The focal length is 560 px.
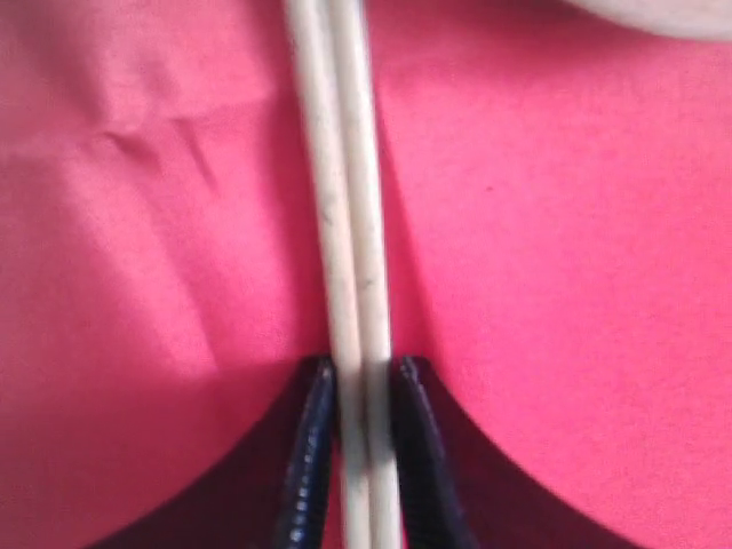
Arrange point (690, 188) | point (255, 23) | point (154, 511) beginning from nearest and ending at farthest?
point (154, 511) → point (255, 23) → point (690, 188)

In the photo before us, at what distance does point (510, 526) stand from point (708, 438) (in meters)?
0.107

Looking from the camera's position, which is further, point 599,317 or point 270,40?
point 599,317

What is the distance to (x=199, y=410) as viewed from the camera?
123 millimetres

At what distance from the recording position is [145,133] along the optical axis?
106mm

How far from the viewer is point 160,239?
0.113m

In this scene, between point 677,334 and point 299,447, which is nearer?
point 299,447

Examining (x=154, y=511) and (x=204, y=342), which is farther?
(x=204, y=342)

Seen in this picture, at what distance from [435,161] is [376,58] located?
0.077 ft

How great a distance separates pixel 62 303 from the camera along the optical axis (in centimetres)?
11.3

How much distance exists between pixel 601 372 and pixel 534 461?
0.088 ft

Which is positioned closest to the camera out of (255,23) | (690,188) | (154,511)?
(154,511)

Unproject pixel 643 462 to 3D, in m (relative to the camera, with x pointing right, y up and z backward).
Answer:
(0.069, -0.053, -0.141)

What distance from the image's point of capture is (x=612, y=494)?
0.467ft

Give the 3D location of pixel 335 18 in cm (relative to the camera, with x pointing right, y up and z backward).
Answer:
(-0.5, 4.1, -10.1)

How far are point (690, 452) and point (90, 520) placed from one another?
144 mm

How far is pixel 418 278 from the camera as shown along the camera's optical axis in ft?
0.395

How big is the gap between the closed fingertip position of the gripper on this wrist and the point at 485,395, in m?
0.029

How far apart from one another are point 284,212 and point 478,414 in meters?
0.066

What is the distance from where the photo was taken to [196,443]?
12.5 centimetres

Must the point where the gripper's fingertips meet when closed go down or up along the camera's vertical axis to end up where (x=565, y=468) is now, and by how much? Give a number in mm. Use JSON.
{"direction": "down", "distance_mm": 22}

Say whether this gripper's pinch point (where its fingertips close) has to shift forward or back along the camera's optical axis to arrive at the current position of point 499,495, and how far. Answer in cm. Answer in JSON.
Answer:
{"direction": "back", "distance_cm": 5.0}

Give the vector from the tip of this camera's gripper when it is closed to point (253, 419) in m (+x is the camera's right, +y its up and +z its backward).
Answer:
(-0.026, -0.005, -0.005)

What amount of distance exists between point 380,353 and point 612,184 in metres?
0.062

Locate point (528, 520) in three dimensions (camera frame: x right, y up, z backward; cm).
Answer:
(1.9, -3.1, -6.4)

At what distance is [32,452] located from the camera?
122 millimetres

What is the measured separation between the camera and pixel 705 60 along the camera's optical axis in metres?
0.119
